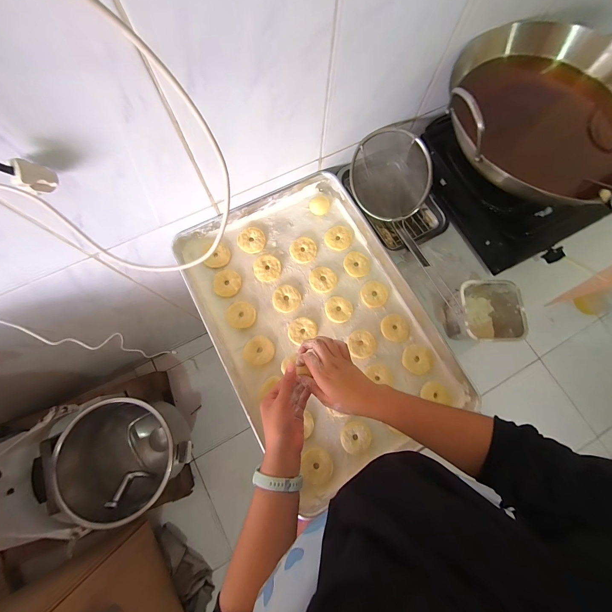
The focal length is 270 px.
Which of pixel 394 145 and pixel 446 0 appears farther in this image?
pixel 394 145

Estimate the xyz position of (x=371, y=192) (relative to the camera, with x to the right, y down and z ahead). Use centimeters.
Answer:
(16.0, -27.3, 67.0)

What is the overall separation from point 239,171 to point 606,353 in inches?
66.67

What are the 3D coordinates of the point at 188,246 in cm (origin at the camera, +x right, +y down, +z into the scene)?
(-25.6, -12.9, 60.3)

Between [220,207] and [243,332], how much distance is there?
267mm

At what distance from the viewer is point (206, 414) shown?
120.1 cm

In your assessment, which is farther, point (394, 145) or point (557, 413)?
point (557, 413)

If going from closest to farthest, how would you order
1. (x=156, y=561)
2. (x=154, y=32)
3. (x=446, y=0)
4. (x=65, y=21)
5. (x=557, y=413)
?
(x=65, y=21), (x=154, y=32), (x=446, y=0), (x=156, y=561), (x=557, y=413)

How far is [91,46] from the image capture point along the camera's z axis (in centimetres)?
28.1

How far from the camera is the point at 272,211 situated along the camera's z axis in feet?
2.138

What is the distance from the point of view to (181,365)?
1.222m

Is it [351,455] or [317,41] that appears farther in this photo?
[351,455]

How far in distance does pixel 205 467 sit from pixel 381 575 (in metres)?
1.176

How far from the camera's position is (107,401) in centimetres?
78.8

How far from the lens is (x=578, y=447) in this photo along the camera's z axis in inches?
44.81

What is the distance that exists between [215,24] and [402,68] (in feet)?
1.198

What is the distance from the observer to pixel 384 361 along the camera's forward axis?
565 millimetres

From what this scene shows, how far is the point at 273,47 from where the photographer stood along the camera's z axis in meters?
0.364

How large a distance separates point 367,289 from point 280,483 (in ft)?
1.317

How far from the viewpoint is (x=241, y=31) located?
1.079 ft

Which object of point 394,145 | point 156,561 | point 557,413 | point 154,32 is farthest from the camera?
point 557,413

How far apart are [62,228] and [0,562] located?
4.420 feet

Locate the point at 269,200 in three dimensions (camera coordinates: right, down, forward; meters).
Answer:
(-0.083, -0.239, 0.632)
